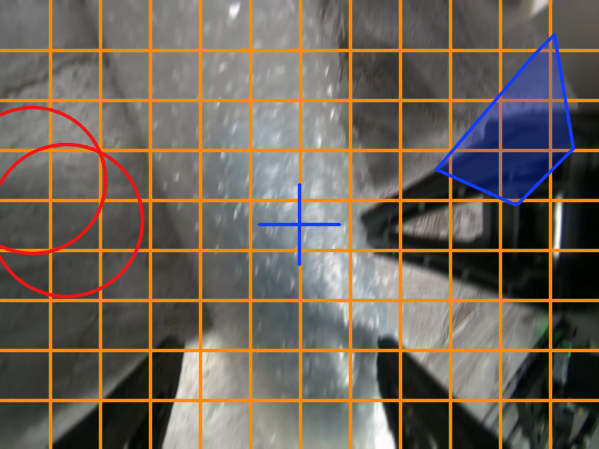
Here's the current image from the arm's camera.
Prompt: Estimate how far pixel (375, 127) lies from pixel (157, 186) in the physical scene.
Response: 157 millimetres.

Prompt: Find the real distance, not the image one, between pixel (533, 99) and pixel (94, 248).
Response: 480 millimetres.

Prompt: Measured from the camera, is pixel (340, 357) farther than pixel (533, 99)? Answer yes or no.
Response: No.

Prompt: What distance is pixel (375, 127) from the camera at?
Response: 193 millimetres.

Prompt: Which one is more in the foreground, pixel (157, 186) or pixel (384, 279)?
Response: Pixel (157, 186).

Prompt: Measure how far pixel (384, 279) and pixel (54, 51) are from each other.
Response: 223 millimetres.

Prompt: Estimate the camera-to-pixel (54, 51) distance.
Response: 96 millimetres.

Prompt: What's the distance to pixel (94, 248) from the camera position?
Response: 104 millimetres.

